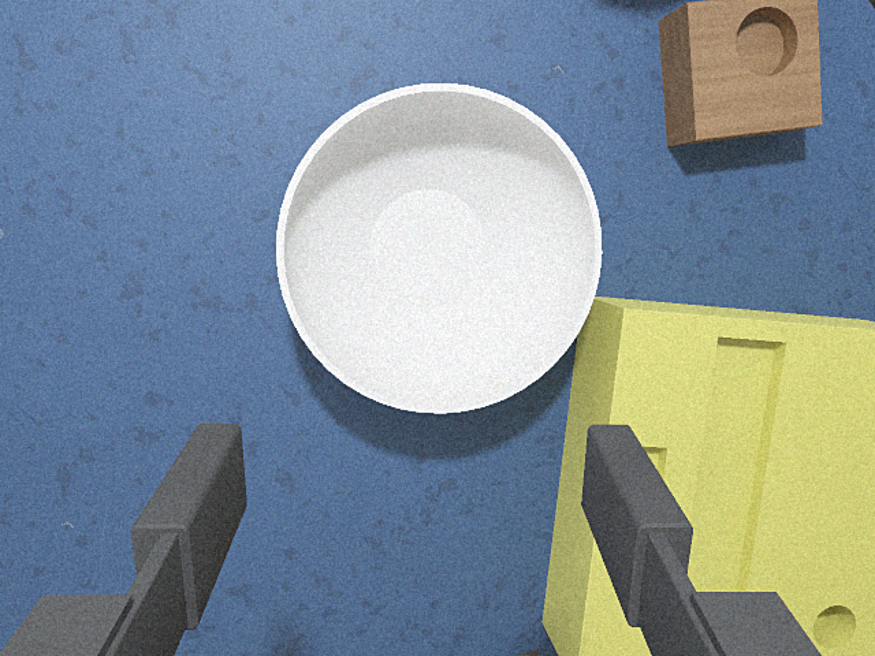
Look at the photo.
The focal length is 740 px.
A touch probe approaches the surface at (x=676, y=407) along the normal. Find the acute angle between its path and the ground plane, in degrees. about 90°
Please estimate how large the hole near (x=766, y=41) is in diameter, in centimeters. about 3 centimetres
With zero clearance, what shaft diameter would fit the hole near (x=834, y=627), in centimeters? about 2 centimetres
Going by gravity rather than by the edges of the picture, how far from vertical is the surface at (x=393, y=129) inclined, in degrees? about 34°
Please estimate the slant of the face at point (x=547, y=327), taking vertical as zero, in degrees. about 21°
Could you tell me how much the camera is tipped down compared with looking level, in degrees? about 79°
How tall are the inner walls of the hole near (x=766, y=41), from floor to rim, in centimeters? about 1 centimetre
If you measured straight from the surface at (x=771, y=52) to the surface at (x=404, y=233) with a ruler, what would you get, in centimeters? about 19 centimetres
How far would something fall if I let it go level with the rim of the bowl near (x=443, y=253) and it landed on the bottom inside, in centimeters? about 5 centimetres
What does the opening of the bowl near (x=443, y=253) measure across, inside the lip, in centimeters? about 13 centimetres
